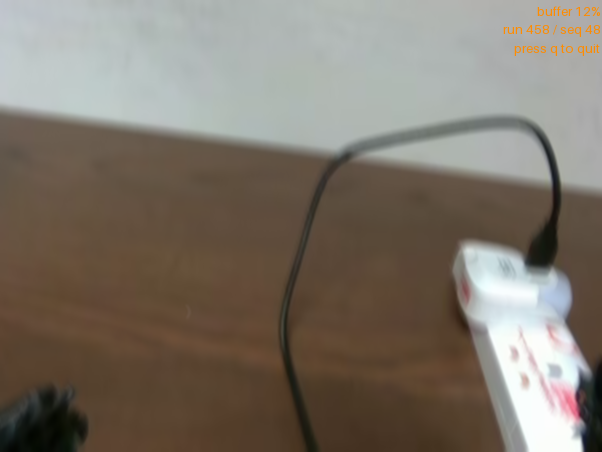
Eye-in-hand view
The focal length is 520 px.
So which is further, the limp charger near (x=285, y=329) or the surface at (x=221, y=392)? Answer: The limp charger near (x=285, y=329)
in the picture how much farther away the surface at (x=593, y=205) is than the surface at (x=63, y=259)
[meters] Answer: 0.185m
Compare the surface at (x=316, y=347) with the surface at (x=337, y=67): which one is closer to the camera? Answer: The surface at (x=316, y=347)
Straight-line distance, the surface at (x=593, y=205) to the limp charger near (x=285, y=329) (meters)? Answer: 0.423m
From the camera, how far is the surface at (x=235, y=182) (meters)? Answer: 0.530m
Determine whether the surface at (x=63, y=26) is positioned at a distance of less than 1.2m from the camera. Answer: Yep
